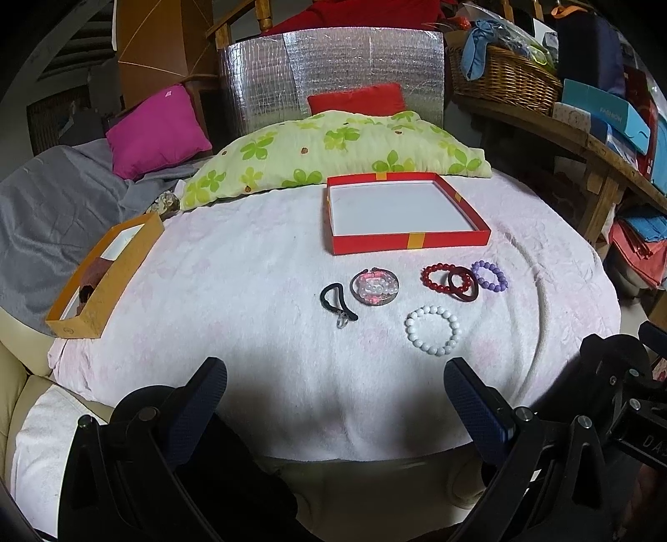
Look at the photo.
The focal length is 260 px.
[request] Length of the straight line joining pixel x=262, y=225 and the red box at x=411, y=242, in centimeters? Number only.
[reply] 28.7
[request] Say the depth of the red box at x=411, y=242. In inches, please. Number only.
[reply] 14.6
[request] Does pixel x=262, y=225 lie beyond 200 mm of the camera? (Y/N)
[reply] Y
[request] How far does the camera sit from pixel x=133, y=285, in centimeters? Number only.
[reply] 40.5
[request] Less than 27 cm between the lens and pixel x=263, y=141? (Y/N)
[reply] N
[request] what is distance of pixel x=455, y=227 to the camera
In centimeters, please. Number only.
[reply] 41.7
